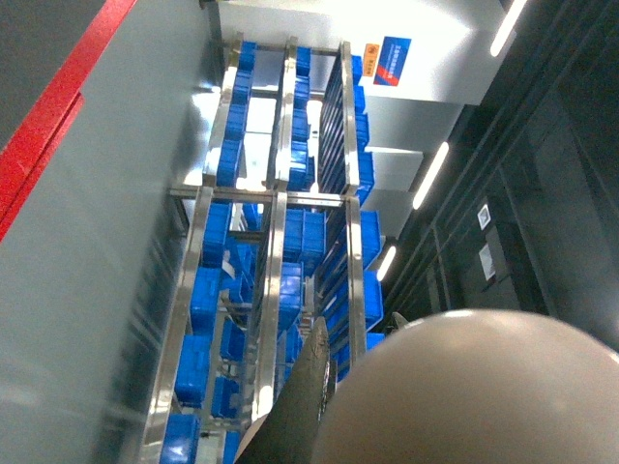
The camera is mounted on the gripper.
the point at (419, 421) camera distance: 6.7 cm.
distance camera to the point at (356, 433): 7.1 cm.
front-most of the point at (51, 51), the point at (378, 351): The point at (378, 351).
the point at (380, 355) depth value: 8.1 cm.
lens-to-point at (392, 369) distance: 7.6 cm.
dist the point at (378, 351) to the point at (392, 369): 0.8 cm.
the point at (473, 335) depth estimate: 7.6 cm.
